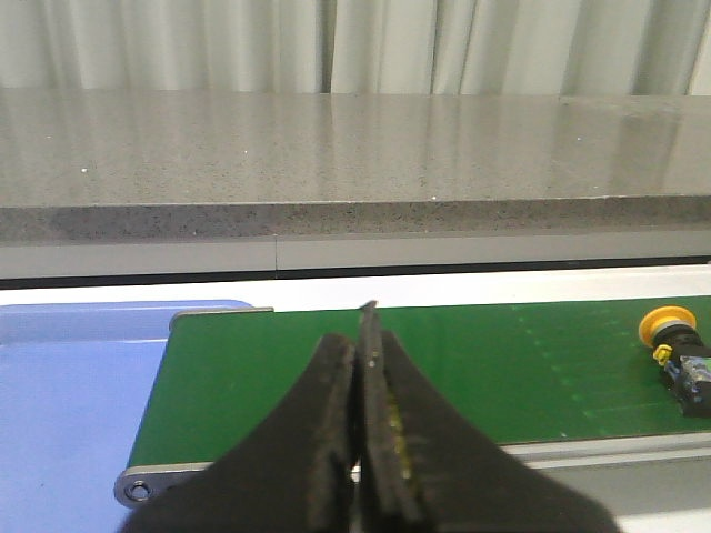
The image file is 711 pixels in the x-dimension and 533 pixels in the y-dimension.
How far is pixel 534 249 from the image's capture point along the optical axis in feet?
2.107

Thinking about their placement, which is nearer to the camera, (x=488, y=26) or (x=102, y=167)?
(x=102, y=167)

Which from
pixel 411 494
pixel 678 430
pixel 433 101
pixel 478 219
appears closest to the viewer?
pixel 411 494

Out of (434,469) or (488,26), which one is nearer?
(434,469)

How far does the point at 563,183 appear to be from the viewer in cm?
65.1

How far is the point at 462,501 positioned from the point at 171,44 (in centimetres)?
113.5

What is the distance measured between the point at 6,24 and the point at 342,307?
91.7cm

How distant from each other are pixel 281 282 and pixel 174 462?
0.317 m

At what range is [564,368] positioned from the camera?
1.262 ft

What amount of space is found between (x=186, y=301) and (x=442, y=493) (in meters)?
0.484

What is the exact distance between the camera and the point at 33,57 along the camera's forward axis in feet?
3.506

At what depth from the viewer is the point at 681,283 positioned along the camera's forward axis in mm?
628

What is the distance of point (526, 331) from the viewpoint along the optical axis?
0.423 metres

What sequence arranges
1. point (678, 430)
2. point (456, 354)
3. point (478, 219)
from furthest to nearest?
point (478, 219) > point (456, 354) > point (678, 430)

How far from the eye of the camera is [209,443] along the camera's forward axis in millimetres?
317

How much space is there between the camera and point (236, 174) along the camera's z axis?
660 mm

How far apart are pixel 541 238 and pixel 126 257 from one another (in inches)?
18.39

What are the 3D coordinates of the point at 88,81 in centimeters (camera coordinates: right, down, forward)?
(-52.6, -31.4, 107.8)

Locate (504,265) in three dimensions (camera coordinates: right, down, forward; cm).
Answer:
(17.6, 2.9, 64.8)

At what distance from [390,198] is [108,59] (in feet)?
2.522

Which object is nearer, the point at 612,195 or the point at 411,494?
the point at 411,494

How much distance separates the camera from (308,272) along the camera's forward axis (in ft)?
2.059

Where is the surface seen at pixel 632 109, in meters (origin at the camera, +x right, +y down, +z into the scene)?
(0.537, -0.257, 1.067)
